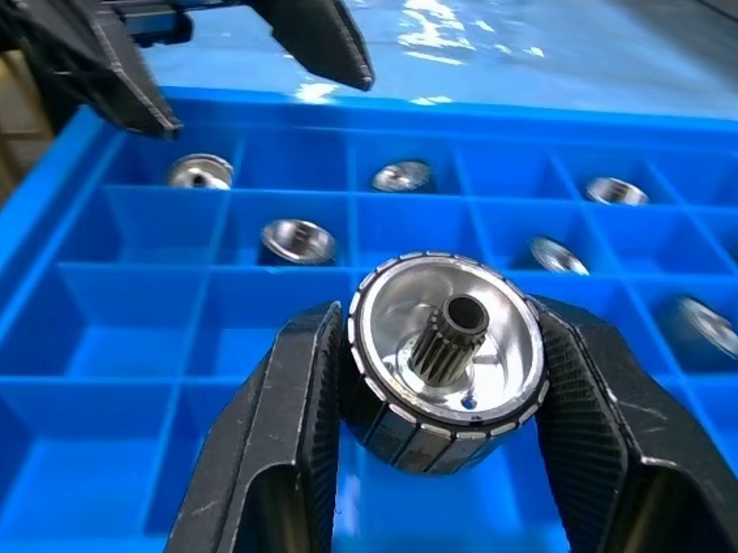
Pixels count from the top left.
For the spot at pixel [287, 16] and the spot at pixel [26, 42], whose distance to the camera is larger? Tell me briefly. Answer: the spot at pixel [287, 16]
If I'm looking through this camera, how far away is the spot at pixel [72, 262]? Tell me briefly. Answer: The depth is 7 inches.
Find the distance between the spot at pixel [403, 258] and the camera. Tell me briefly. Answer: The depth is 4 inches.
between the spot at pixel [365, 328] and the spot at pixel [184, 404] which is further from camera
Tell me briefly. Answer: The spot at pixel [184, 404] is further away.
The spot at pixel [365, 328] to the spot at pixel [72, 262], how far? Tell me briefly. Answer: Around 5 inches, point to point.
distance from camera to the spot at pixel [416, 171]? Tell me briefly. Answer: The depth is 9 inches.
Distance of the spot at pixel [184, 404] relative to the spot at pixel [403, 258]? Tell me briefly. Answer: Around 3 inches, point to point.
